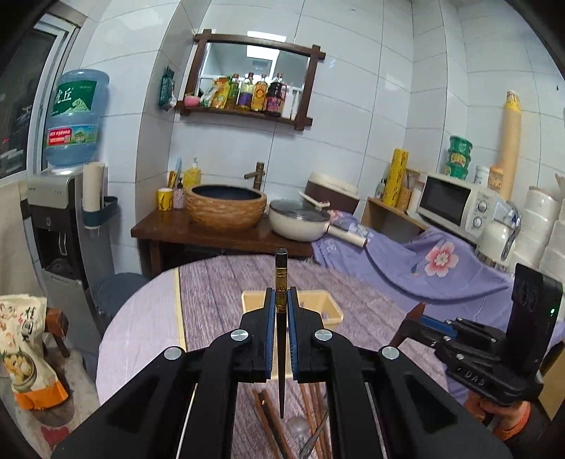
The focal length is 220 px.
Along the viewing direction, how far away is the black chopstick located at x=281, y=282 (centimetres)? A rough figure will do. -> 12 centimetres.
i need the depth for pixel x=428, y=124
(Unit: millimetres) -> 1001 millimetres.
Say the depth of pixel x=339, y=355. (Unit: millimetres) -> 65 millimetres.
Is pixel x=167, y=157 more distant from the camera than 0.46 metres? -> Yes.
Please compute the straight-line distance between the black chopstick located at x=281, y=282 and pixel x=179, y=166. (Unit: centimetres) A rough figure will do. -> 122 centimetres.
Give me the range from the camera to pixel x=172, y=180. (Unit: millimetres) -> 1072 millimetres.
